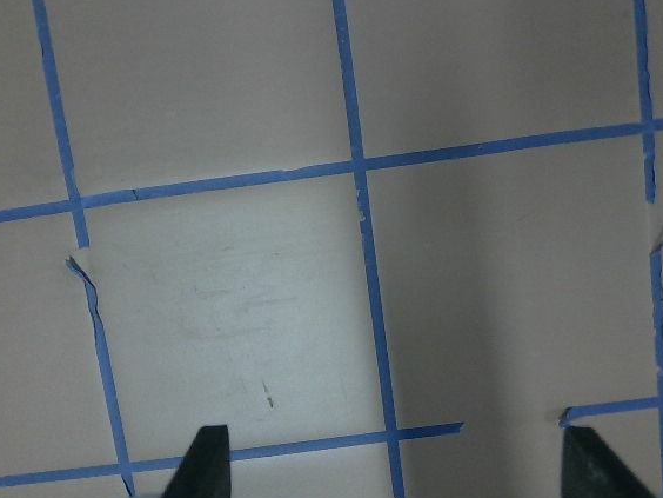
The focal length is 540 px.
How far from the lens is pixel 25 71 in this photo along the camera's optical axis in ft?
1.487

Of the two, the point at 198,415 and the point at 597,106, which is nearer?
the point at 597,106

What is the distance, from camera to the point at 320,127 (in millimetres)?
450

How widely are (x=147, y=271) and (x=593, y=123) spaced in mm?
395

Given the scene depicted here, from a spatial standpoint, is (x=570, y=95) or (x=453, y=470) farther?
(x=453, y=470)

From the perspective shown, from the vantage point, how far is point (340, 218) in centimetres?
46.0

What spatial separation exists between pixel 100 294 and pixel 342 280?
0.686 feet

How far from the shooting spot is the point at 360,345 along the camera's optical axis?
18.70 inches

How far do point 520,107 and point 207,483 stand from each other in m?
0.403

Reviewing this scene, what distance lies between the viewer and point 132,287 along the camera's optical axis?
0.475 meters

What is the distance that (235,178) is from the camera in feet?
1.505

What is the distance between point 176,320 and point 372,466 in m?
0.217

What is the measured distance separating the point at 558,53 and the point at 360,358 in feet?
0.998

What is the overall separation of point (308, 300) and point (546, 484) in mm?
272

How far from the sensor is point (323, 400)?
1.585ft

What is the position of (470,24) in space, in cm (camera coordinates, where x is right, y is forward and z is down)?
(11.3, 43.4, -18.2)

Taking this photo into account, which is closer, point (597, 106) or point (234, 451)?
point (597, 106)

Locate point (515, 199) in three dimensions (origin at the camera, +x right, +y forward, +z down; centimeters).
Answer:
(15.5, 45.2, -4.2)

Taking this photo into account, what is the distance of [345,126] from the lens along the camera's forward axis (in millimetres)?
449

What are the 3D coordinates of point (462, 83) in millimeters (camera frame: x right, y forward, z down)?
(108, 441, -136)

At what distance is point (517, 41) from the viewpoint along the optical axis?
0.434 m
